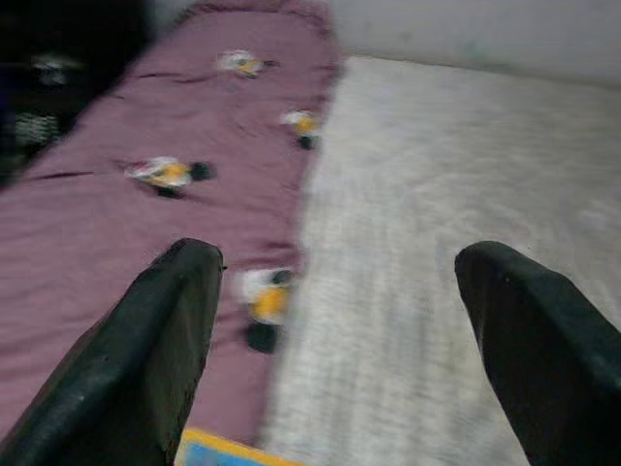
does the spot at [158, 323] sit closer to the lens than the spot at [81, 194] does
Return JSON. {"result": true}
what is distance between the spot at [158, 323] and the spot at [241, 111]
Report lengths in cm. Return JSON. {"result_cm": 79.3}
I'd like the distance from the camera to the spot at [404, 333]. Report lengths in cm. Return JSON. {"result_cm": 48.0}
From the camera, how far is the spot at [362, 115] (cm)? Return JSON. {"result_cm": 88.5}
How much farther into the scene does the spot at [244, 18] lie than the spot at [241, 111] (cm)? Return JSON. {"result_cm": 22.6}
